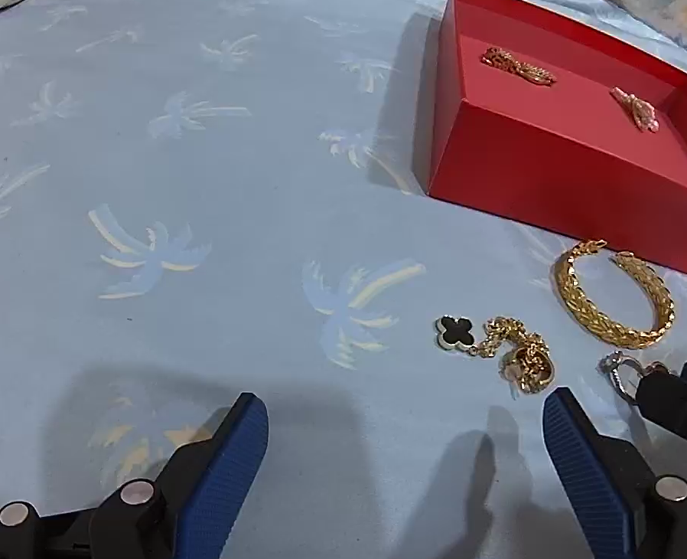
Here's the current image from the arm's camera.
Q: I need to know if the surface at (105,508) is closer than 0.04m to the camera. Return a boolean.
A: False
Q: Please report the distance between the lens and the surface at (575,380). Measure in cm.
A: Around 15cm.
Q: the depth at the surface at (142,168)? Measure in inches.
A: Around 7in.
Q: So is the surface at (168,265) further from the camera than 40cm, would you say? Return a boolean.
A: False
